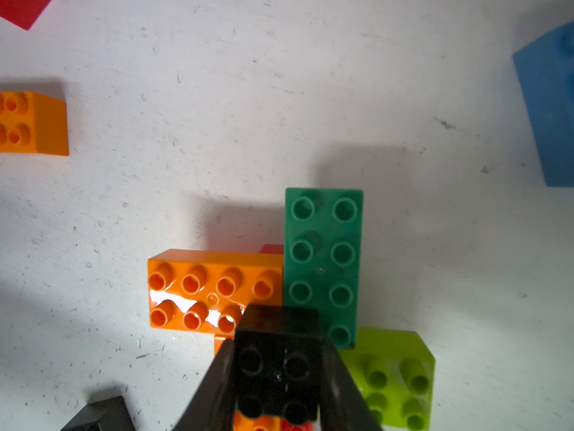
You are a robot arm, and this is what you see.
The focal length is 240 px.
[request] Is the small black square @ [278, 376] more distant from the camera than 4 centimetres? Return a boolean.
[reply] true
[request] Q: distance between the spot at pixel [544, 304] and the small black square @ [278, 376]?
[reply] Close to 14.6 centimetres.
[request] I want to know how far the spot at pixel [197, 138] is from the camera.
[reply] 13.8 centimetres.
